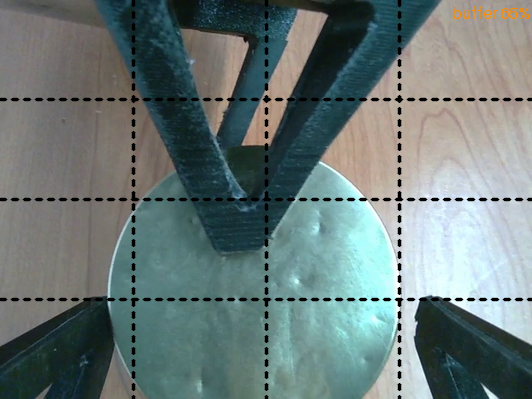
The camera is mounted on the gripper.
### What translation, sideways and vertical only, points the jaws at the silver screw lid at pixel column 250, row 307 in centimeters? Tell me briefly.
Approximately 0.4cm to the left and 1.1cm up.

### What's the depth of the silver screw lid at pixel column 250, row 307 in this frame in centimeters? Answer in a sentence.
That's 8.3cm.

